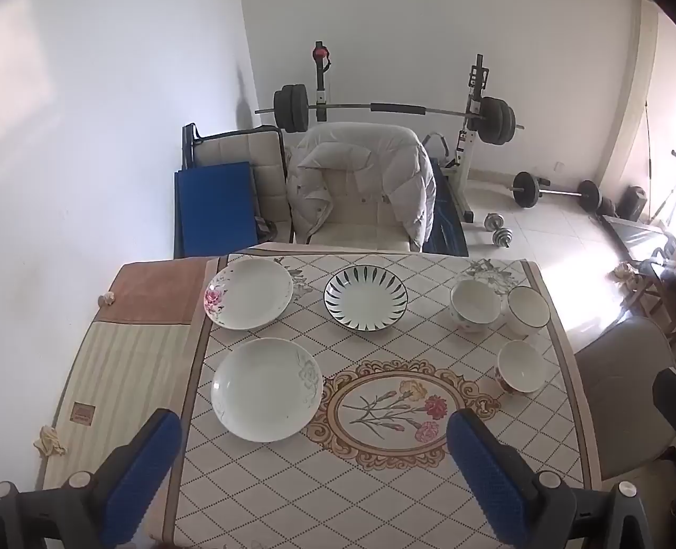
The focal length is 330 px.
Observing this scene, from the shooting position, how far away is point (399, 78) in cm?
189.9

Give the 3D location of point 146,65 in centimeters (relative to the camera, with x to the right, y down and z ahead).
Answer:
(-61.9, -74.4, 79.1)

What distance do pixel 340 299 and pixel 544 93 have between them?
2.432 metres

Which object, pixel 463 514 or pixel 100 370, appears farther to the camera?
pixel 100 370

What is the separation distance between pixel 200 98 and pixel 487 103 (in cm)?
161.5

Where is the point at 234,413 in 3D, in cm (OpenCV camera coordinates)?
(-18.5, 24.8, 52.1)

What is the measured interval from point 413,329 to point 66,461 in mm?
803

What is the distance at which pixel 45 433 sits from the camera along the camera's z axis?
41.7 centimetres

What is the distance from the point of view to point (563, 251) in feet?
6.199

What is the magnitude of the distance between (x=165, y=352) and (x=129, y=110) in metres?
0.760

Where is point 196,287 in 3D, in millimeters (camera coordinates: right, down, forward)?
(-340, 25, 726)

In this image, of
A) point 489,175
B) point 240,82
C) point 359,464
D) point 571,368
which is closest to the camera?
point 359,464

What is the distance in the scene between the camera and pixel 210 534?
36.4 cm

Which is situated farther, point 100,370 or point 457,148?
point 457,148

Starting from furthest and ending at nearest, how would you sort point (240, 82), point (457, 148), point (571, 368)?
point (457, 148)
point (240, 82)
point (571, 368)

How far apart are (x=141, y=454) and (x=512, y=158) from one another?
2.864 m

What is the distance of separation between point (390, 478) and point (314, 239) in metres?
0.975

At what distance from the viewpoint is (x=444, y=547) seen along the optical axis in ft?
1.153

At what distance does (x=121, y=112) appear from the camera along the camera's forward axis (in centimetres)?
72.2

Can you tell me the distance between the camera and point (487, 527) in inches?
14.44

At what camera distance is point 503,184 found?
242.5 centimetres

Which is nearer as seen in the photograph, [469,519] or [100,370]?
[469,519]

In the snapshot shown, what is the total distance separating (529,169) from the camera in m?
2.320
